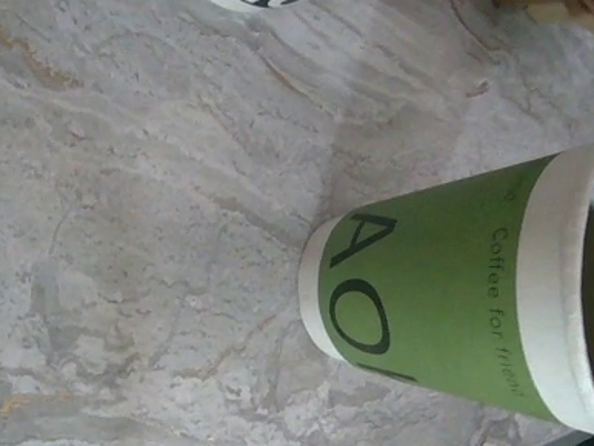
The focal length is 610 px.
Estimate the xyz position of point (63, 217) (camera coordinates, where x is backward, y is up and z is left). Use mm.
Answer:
(-174, 2, 69)

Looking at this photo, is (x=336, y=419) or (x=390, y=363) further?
(x=336, y=419)

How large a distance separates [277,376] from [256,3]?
0.133 m

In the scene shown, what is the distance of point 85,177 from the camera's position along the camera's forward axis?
0.588 feet

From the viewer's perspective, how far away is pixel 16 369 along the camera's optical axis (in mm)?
160

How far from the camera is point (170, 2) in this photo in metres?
0.205

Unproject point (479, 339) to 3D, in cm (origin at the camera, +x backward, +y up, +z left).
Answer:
(-16.5, -3.1, -4.9)

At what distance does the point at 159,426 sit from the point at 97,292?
0.159 feet

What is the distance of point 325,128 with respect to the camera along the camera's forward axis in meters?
0.251

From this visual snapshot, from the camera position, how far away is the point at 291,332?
23.0 cm

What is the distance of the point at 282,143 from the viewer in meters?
0.235

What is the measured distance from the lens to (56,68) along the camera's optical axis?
176mm

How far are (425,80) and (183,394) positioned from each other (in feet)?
0.623

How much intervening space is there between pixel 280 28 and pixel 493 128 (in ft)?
0.497

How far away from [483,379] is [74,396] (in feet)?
0.387

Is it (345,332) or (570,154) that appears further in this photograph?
(345,332)

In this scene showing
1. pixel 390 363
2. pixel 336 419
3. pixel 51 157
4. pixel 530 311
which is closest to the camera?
pixel 530 311

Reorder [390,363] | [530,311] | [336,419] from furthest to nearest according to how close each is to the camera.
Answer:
[336,419]
[390,363]
[530,311]

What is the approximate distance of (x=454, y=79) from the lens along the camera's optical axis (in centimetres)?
31.7

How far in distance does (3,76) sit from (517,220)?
145 millimetres

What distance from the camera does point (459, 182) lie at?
0.197m

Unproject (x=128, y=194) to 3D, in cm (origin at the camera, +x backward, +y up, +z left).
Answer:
(-18.8, 0.9, 5.3)
